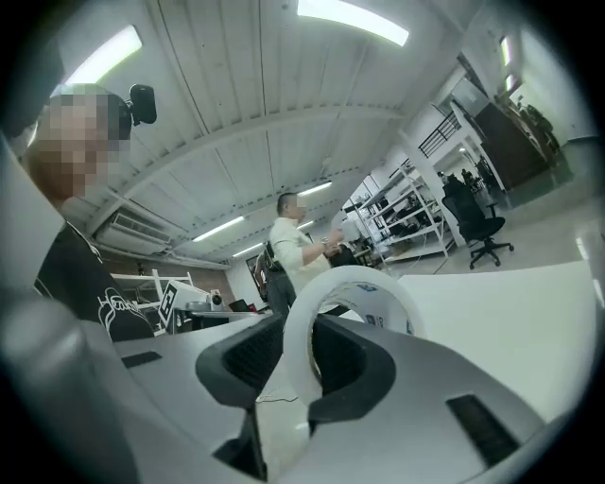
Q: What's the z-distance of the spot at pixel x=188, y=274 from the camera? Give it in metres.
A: Approx. 2.411 m.
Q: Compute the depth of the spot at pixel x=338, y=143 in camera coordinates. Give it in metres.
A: Approx. 2.288 m.
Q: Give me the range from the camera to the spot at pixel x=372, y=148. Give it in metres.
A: Approx. 2.813 m.
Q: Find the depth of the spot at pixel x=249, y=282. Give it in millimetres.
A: Approx. 4704 mm.
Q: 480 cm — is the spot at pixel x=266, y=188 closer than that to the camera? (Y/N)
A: Y.
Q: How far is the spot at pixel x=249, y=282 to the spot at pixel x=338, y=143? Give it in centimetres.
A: Approx. 475.4 cm.
